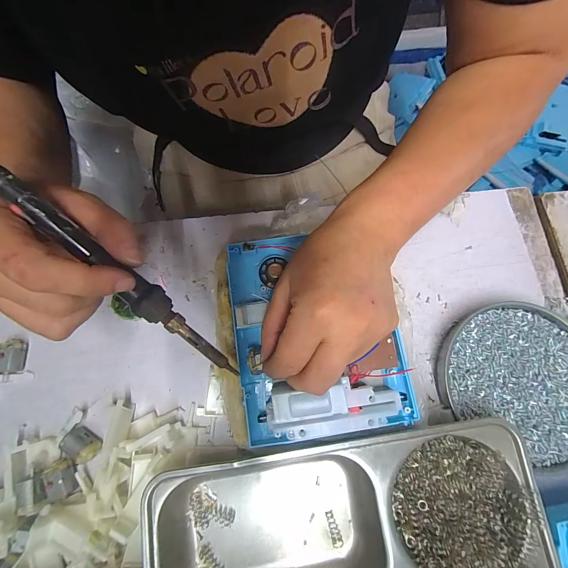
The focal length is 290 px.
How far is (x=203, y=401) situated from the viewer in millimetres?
266

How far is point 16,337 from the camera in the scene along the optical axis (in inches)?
10.92

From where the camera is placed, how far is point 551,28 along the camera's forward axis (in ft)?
0.655

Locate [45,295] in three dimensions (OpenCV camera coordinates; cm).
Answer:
(-12.8, 0.6, 15.6)

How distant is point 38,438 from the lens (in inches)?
10.06

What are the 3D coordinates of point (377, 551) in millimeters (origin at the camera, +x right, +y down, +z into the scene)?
(72, 204, 223)

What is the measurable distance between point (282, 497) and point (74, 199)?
0.271 m

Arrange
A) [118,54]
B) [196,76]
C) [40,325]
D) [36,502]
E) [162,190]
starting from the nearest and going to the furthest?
[40,325] → [196,76] → [36,502] → [118,54] → [162,190]

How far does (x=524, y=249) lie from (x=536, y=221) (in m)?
0.035

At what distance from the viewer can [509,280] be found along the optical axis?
296mm

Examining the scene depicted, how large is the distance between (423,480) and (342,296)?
167 mm

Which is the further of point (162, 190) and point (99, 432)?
point (162, 190)

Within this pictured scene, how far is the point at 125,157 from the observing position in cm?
62.7

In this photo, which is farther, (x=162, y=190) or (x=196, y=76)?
(x=162, y=190)

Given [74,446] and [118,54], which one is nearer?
[74,446]

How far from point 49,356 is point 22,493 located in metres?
0.107

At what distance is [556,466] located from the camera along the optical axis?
0.783 ft

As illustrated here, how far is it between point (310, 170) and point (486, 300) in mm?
242

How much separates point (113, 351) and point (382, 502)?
25.9 cm

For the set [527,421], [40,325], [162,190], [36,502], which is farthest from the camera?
[162,190]

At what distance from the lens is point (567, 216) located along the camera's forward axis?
0.304 meters

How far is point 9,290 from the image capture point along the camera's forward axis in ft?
0.524

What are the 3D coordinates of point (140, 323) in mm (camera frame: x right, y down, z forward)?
(-137, 38, 279)
